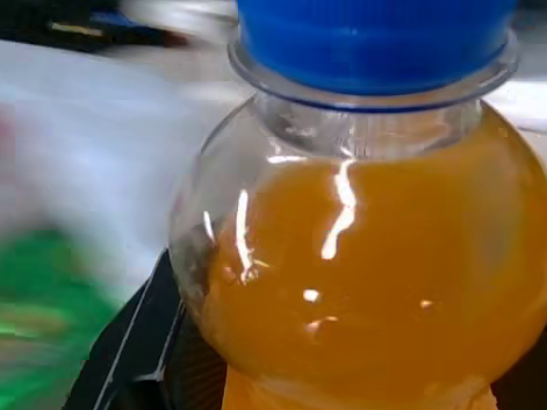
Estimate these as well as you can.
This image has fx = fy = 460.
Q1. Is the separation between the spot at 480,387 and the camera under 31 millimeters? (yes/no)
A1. no

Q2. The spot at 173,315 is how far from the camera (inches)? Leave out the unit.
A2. 2.6

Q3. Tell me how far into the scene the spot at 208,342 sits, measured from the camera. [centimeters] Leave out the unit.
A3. 6.7

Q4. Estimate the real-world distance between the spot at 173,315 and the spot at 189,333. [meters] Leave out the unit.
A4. 0.003

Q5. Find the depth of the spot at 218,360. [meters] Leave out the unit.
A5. 0.071

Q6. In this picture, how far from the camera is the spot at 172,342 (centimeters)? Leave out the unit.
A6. 6.3

